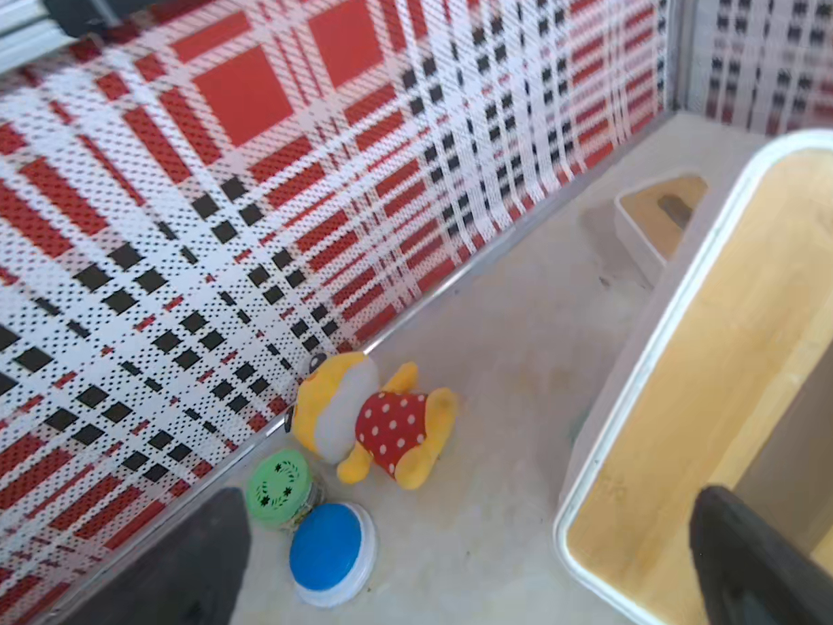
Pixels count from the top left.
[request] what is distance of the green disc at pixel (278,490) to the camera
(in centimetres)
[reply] Approx. 48.2 centimetres.
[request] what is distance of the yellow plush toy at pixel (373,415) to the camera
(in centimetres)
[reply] Approx. 49.6 centimetres.
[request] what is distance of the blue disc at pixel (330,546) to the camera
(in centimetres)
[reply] Approx. 45.1 centimetres.
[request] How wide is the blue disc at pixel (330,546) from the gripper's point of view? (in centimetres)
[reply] Approx. 8.4 centimetres.
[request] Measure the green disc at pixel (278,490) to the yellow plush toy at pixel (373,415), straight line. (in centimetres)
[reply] Approx. 12.0 centimetres.
